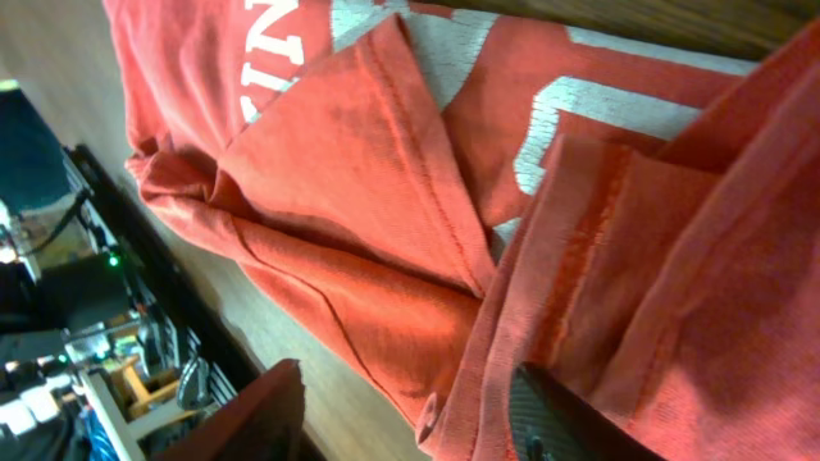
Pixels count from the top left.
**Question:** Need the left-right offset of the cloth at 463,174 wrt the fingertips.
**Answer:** right 0.016 m

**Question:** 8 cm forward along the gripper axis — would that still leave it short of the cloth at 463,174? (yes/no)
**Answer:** no

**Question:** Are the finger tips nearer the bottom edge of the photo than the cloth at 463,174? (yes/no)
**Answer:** yes

